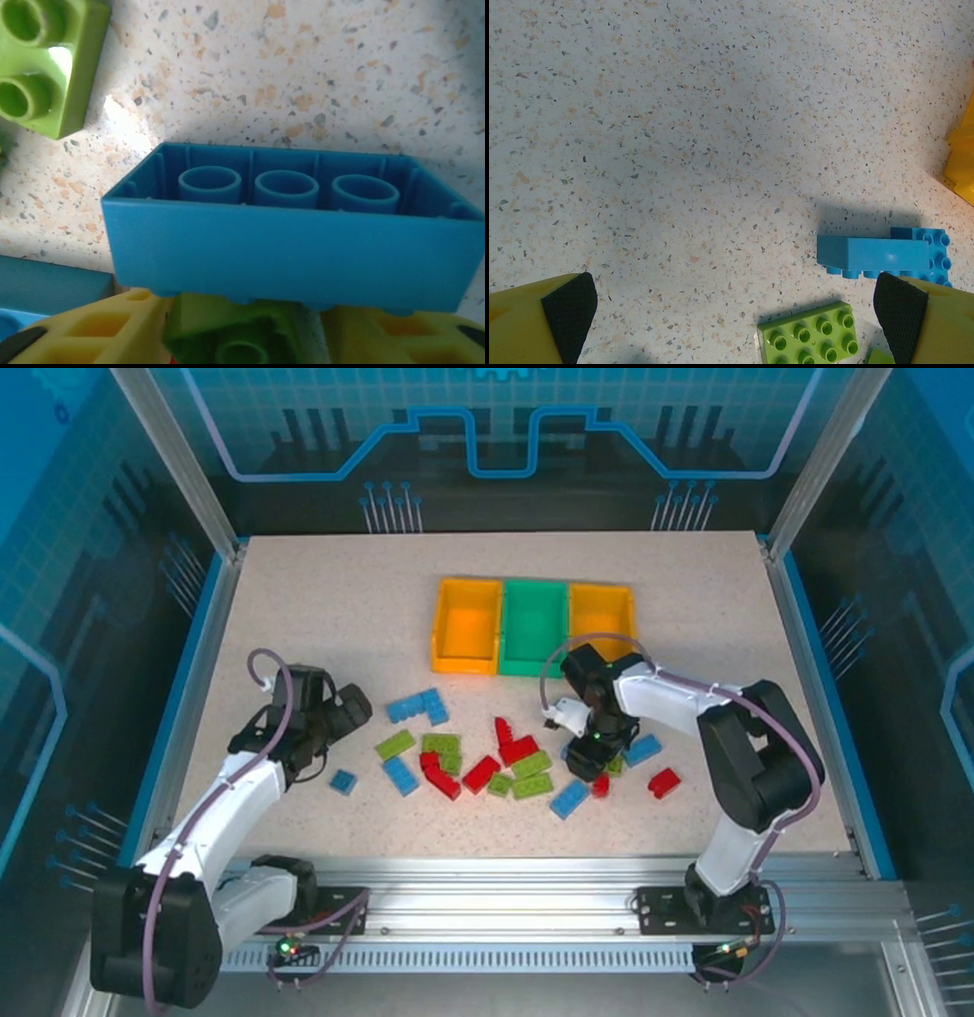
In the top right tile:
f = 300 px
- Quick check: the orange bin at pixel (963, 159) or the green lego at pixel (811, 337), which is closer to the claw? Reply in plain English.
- Should be the green lego.
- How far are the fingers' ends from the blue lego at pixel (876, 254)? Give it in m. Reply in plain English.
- 0.119 m.
